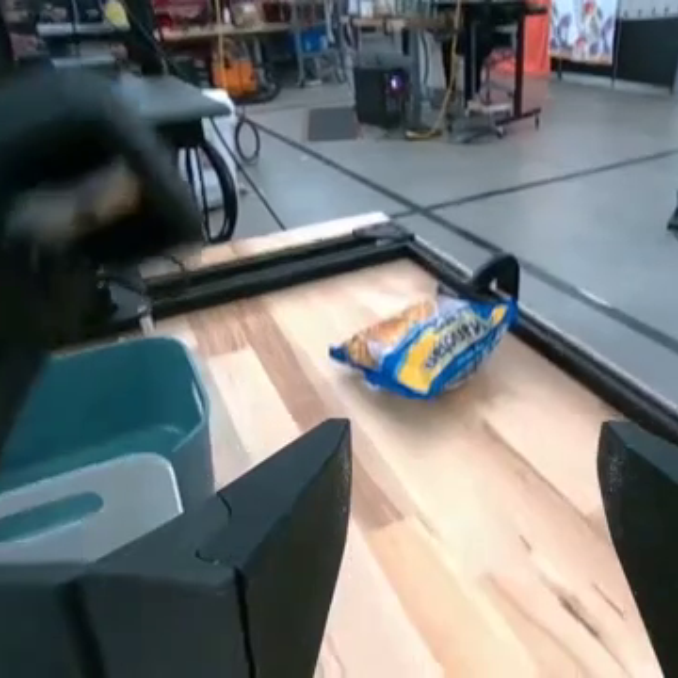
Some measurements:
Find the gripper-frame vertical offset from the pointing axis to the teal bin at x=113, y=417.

Down: 16.5 cm

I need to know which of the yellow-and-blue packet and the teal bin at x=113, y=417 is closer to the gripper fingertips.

The yellow-and-blue packet

